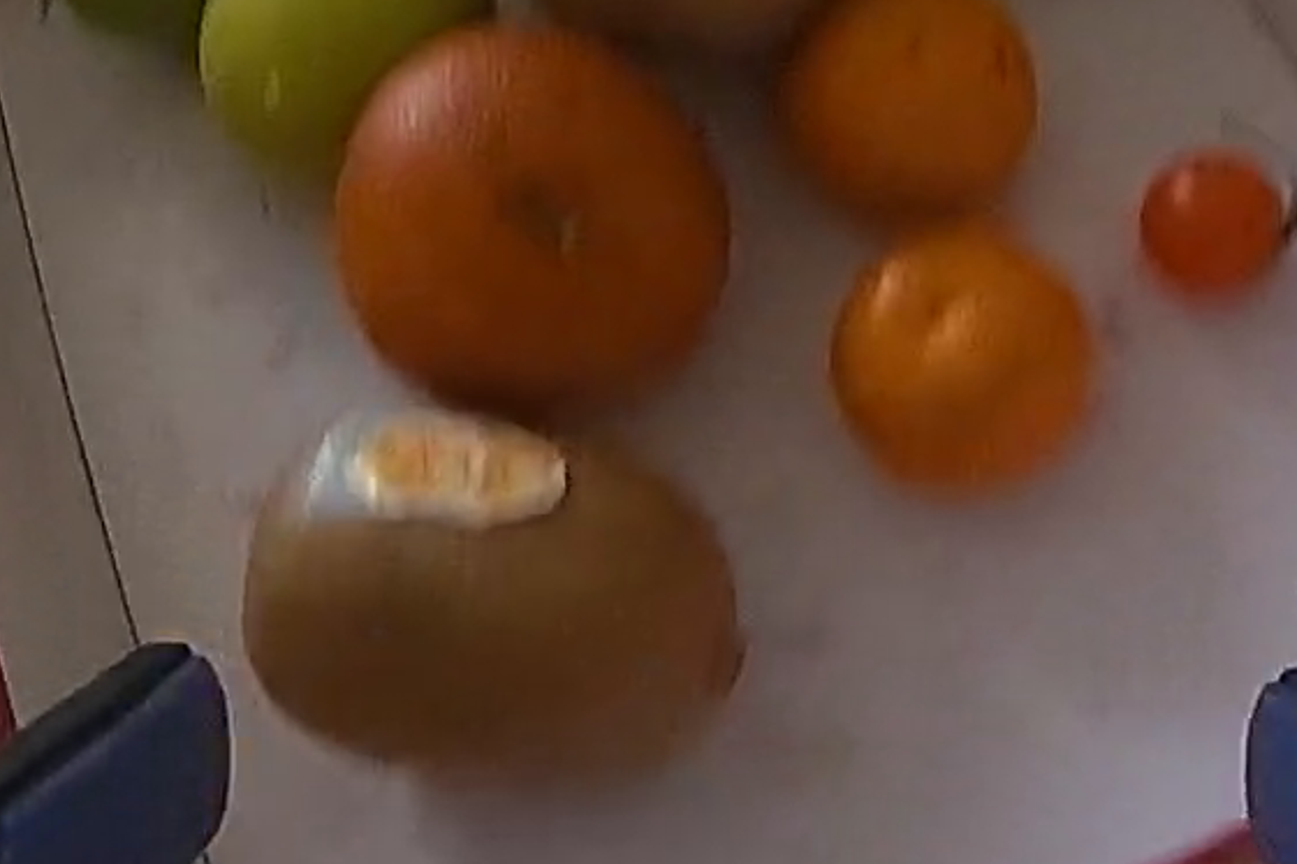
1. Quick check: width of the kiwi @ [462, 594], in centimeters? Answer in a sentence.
Edge to edge, the kiwi @ [462, 594] spans 4.5 cm.
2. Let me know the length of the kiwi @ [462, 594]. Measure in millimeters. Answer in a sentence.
Physically, the kiwi @ [462, 594] is about 66 mm in length.
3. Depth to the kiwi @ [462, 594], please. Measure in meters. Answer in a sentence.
The kiwi @ [462, 594] appears at a camera distance of 0.210 m.
